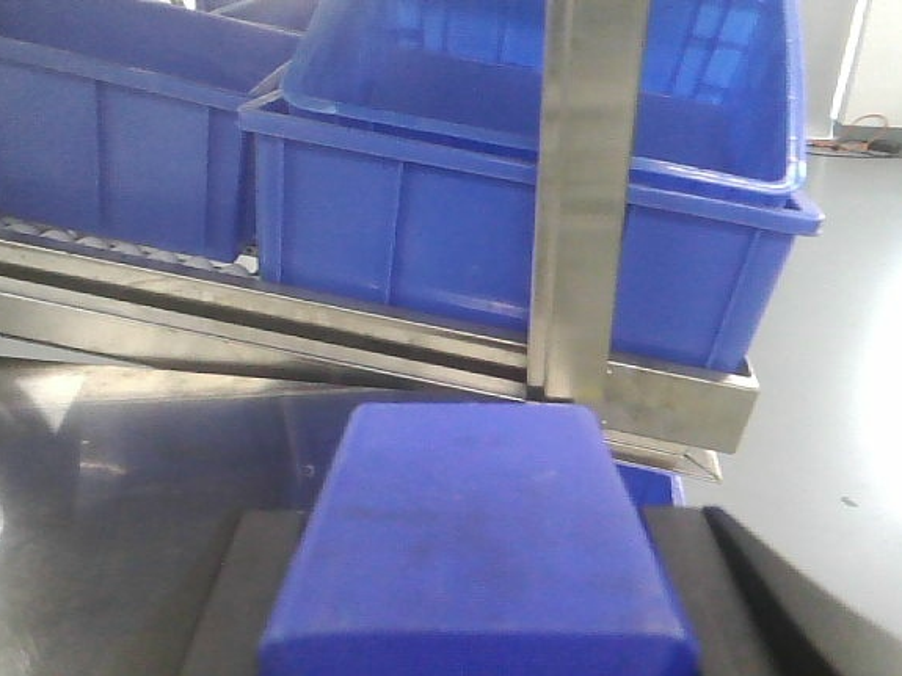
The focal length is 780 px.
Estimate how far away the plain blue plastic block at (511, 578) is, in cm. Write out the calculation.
True size ≈ 4.0 cm
Endpoints: (286, 578), (664, 578)
Size in the image = 664 − 286 = 378 px
Distance from the camera = focal length × true size / size in the image = 780 × 4.0 / 378 = 8.3 cm
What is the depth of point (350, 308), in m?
0.675
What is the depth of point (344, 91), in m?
0.750
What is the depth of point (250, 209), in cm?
75.6
